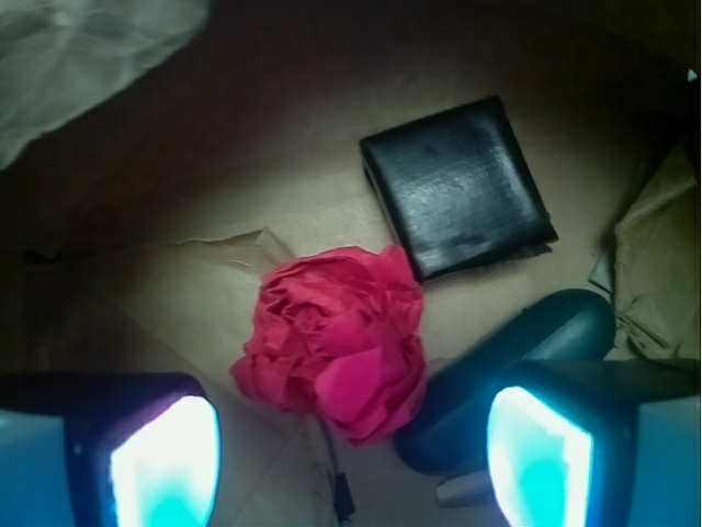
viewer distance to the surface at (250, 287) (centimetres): 13
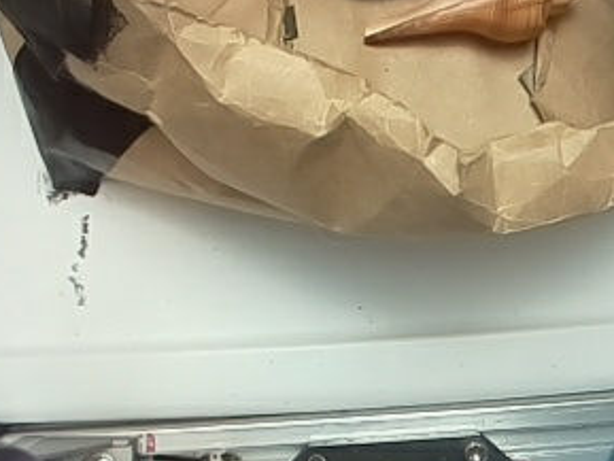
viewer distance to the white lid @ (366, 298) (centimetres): 28
